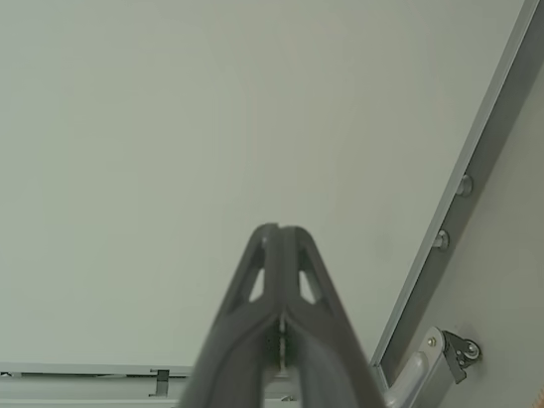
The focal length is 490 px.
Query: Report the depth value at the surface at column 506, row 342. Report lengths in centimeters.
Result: 71.4 cm
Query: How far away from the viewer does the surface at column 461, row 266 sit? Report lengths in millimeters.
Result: 835 mm
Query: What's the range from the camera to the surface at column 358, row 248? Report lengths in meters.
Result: 0.808 m
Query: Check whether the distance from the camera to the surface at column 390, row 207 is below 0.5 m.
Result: No
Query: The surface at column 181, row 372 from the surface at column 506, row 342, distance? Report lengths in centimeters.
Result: 56.0 cm
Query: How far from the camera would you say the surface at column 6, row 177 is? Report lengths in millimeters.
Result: 645 mm
